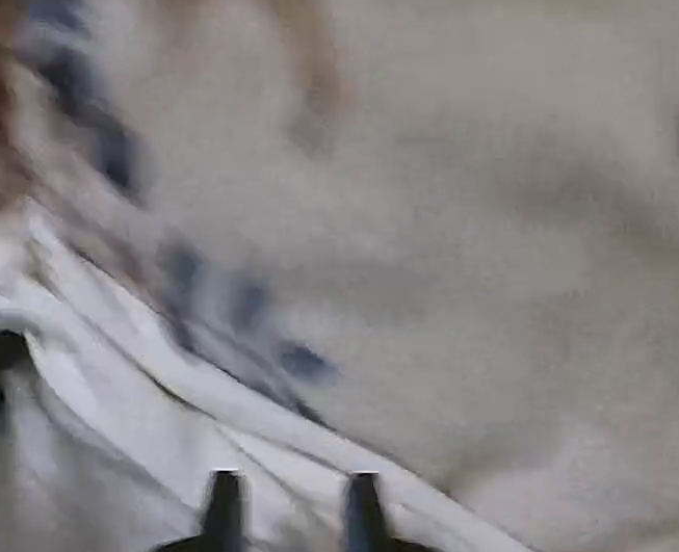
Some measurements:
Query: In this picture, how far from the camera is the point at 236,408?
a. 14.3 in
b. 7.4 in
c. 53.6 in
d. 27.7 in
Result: b
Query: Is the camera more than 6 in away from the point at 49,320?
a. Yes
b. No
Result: a
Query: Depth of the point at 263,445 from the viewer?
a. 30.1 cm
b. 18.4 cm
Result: b
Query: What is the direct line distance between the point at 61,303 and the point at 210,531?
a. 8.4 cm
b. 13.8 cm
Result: b
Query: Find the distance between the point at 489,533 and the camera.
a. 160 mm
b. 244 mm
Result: a
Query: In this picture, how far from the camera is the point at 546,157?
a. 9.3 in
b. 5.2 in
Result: b
